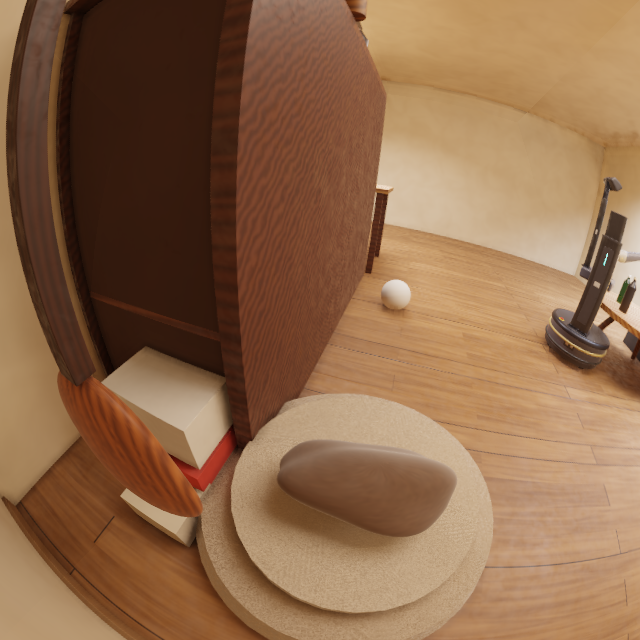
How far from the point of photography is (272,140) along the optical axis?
1.725 feet

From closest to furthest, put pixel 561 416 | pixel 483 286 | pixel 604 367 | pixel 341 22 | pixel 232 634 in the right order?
pixel 232 634, pixel 341 22, pixel 561 416, pixel 604 367, pixel 483 286

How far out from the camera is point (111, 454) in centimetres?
33.1

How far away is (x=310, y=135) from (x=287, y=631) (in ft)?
4.17

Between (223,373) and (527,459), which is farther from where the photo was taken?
(527,459)

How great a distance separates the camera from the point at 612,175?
108.92 inches

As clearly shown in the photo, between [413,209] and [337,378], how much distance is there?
4376 millimetres

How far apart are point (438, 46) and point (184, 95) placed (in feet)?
11.69

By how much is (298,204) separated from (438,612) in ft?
3.81

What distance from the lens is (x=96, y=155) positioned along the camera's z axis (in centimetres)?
55.9

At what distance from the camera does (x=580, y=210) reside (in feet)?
11.88

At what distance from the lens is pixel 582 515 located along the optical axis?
664 mm

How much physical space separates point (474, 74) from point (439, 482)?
4625 mm

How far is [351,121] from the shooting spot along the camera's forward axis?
1.05 meters

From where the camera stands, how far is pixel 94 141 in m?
0.54

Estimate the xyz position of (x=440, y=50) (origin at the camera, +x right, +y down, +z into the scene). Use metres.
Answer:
(1.427, -3.192, 2.194)

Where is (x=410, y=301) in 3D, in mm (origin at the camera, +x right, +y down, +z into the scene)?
(720, -147, 2245)

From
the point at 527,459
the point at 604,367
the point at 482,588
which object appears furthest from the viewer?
the point at 604,367

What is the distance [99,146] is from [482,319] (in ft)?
8.24

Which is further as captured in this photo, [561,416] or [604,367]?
[604,367]

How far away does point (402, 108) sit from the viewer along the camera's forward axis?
3971 millimetres

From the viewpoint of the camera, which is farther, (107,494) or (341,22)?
(107,494)

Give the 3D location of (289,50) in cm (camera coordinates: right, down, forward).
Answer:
(-6.7, -59.2, 44.6)
